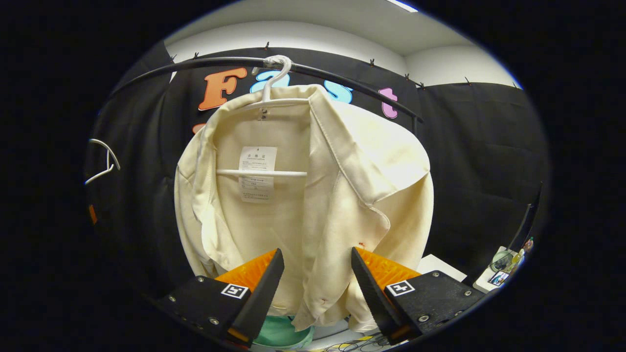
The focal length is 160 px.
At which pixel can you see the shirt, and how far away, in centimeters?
[313, 195], 16.2 centimeters

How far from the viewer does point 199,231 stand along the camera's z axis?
0.647 ft

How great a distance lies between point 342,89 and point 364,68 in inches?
14.20

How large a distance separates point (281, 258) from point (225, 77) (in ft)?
3.60

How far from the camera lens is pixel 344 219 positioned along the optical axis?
132 mm

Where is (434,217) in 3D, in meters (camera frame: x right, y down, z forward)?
(1.008, 0.356, 0.980)

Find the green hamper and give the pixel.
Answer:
(281, 335)

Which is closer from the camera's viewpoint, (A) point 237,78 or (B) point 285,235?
(B) point 285,235

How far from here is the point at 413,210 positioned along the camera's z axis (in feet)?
0.46

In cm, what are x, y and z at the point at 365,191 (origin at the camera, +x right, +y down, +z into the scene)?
(4.3, 1.1, 12.7)

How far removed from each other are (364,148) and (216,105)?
94.2 cm

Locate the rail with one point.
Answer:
(342,76)

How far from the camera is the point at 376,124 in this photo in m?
0.14

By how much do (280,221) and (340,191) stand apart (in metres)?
0.12

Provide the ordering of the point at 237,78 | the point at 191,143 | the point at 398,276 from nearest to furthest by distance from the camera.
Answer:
the point at 398,276 < the point at 191,143 < the point at 237,78

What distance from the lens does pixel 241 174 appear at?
0.19 m

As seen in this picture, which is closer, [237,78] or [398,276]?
[398,276]

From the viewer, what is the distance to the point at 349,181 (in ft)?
0.44

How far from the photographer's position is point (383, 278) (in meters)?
0.07

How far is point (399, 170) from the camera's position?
12.5 cm
